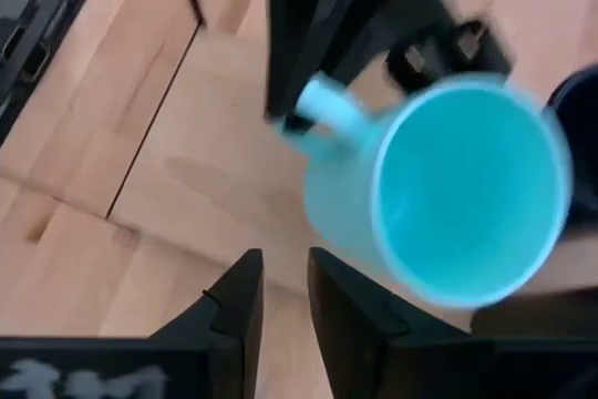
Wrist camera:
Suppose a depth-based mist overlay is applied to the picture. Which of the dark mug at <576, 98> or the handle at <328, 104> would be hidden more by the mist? the dark mug
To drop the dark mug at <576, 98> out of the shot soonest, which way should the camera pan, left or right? left
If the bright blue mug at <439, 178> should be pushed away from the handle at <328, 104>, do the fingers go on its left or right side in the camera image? left
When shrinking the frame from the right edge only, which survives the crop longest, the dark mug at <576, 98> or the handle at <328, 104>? the handle
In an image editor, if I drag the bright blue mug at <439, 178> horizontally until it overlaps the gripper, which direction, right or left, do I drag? left
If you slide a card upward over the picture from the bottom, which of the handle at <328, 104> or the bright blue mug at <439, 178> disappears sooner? the bright blue mug
